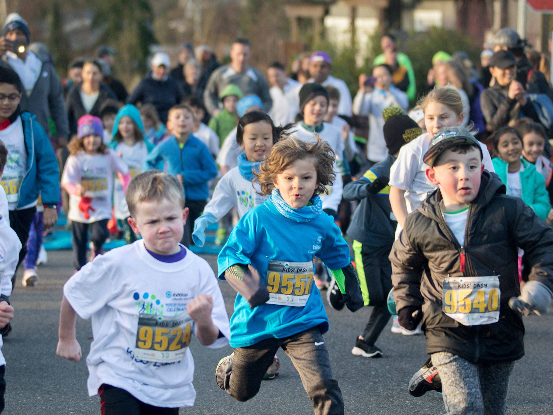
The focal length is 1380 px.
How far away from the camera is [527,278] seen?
1029cm

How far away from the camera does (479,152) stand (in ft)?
22.2

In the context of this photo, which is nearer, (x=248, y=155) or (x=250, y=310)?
(x=250, y=310)

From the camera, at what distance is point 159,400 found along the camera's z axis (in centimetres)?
579

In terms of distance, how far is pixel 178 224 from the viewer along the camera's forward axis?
5930 mm

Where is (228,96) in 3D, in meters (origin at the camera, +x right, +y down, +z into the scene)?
(-0.72, -1.65, 20.42)

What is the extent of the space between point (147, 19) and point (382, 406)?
6568cm

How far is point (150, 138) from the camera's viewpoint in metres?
21.0

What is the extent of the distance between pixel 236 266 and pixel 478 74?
19.4 m

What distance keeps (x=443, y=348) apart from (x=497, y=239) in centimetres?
58

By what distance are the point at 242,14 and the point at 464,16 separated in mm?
12846

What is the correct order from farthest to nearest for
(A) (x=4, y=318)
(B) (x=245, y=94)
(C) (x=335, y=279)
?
(B) (x=245, y=94) > (C) (x=335, y=279) > (A) (x=4, y=318)

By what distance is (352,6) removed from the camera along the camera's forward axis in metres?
41.8

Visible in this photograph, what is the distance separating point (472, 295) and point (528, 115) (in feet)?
29.7

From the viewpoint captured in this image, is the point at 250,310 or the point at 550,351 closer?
the point at 250,310

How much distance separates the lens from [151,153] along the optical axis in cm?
1473

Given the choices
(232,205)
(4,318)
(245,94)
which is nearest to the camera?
(4,318)

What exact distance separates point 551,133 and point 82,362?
24.1 ft

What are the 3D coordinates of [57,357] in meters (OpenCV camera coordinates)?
(-1.67, 1.14, 10.46)

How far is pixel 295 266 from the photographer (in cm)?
718

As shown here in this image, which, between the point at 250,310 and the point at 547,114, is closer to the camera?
the point at 250,310

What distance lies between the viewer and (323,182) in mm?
7598

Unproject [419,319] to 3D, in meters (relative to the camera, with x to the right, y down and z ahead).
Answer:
(0.69, 0.54, 6.68)
